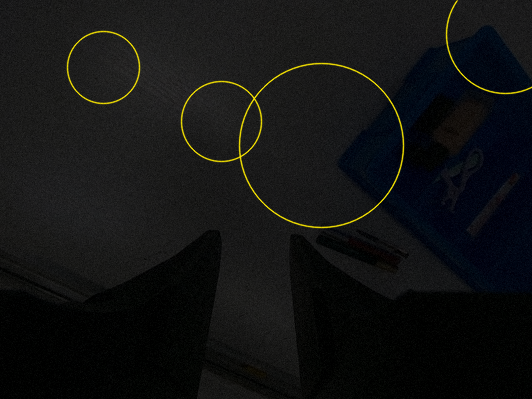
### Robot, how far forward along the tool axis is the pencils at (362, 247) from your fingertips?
15.2 cm

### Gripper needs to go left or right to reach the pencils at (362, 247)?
right

